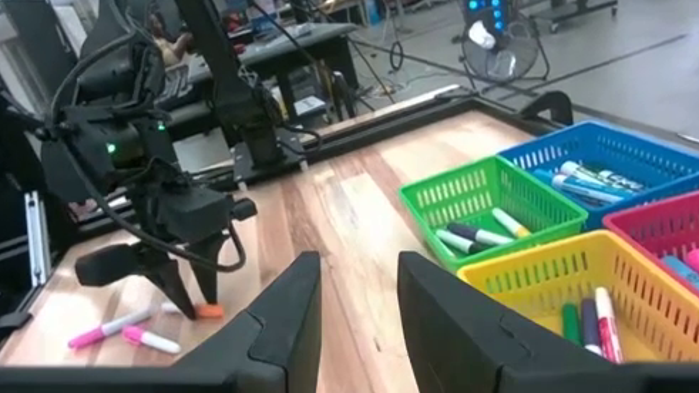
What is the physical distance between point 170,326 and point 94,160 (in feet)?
0.65

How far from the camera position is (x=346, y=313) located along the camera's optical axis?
42.0 cm

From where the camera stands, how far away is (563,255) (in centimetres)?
34.1

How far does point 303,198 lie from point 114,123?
0.31m

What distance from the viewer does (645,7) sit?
404.9 centimetres

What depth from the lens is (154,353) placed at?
434mm

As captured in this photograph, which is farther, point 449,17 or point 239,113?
point 449,17

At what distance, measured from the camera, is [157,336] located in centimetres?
44.4

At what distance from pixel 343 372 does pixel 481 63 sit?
11.234 ft

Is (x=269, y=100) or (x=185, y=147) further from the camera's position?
(x=185, y=147)

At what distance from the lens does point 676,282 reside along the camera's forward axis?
0.930ft

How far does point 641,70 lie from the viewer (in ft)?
9.84

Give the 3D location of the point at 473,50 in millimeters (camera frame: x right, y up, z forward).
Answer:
(903, 1078, 3450)

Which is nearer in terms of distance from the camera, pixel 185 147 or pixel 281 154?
pixel 281 154

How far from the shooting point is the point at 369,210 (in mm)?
584

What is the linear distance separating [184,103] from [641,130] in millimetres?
2187

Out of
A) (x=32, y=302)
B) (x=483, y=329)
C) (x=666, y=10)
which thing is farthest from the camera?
(x=666, y=10)

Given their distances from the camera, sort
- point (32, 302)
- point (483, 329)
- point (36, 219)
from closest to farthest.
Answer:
point (483, 329), point (32, 302), point (36, 219)

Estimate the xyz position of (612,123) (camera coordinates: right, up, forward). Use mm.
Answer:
(1393, 392, 2545)

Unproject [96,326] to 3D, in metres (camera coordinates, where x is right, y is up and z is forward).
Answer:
(-0.287, -0.147, 0.500)

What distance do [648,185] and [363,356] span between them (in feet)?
1.01

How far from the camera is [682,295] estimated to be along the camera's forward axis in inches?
10.76

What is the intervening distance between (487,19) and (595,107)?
3.672 feet
